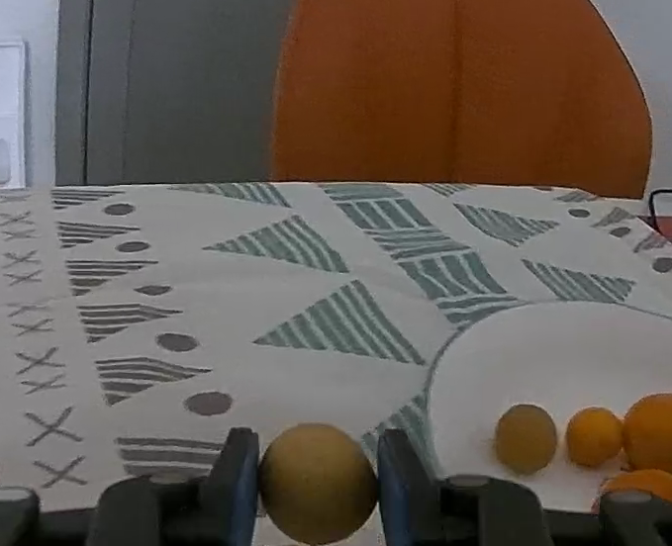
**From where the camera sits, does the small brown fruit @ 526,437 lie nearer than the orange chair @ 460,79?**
yes

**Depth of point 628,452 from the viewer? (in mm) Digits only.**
288

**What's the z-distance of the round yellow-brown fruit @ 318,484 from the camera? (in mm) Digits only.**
128

